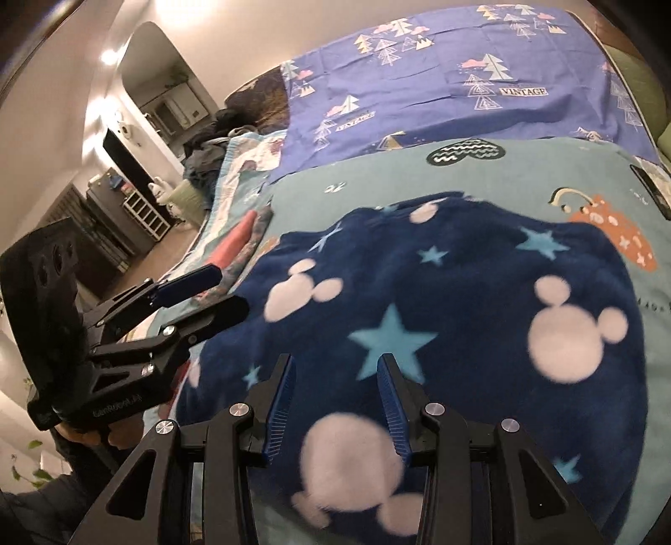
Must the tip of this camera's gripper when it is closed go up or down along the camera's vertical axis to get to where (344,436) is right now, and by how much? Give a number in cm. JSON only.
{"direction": "down", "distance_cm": 5.8}

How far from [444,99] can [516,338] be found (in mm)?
765

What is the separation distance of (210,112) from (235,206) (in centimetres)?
339.6

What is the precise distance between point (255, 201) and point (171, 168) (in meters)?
2.425

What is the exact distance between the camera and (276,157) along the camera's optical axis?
1.002 meters

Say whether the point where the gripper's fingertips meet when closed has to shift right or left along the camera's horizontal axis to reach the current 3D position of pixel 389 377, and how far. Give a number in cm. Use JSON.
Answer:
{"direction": "right", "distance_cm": 2.1}

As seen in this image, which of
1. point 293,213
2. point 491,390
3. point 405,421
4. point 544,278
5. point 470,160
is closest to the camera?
point 405,421

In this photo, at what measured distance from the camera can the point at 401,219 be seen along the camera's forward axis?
0.841 feet

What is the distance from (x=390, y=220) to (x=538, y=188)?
220 millimetres

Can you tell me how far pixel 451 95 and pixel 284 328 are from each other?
2.625 feet

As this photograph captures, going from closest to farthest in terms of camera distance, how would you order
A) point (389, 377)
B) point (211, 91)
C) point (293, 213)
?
point (389, 377)
point (293, 213)
point (211, 91)

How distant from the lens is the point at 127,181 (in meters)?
2.750

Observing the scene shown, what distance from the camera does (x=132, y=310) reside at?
5.51 inches

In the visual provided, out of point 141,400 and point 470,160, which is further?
point 470,160

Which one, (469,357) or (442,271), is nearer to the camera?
(469,357)

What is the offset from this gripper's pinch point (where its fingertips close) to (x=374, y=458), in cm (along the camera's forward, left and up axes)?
(0.9, -2.3, -6.7)

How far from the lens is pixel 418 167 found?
38.4 cm

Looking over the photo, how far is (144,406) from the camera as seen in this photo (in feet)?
0.291

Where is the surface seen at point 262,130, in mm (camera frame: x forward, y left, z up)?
(1129, 385, 856)

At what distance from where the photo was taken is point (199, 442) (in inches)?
2.52

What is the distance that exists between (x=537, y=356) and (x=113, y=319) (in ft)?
0.908

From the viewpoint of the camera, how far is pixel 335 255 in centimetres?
25.5

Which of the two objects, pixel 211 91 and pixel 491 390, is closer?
pixel 491 390

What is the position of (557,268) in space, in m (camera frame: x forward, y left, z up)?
(0.148, -0.174, 0.019)

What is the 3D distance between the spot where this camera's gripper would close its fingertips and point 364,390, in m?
0.050

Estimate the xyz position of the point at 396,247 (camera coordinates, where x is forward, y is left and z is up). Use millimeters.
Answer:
(229, -54, 42)

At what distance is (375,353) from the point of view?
177mm
